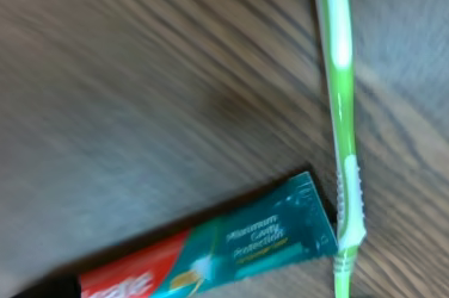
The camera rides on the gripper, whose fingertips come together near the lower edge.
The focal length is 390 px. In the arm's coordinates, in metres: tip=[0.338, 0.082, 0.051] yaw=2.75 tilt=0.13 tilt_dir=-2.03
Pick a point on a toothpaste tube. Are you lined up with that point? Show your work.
Toothpaste tube: pixel (274, 233)
Where the gripper would land: (269, 201)
Offset right in the image ≈ 0.002 m
Offset up in the image ≈ -0.011 m
Image right, in the arm's axes = (cos(yaw), sin(yaw)) = (cos(2.75), sin(2.75)) = (-0.924, 0.382)
Image up, in the arm's axes = (-sin(yaw), cos(yaw)) = (-0.382, -0.924)
Move = offset right × image right + offset up × image up = 0.002 × (-0.924, 0.382) + (-0.011) × (-0.382, -0.924) = (0.002, 0.011) m
Target = tip + move = (0.338, 0.082) + (0.002, 0.011) = (0.340, 0.093) m
Distance to move = √(0.002² + 0.011²) = 0.011 m
Lined up (within 0.02 m)? 0.011 < 0.02, so yes
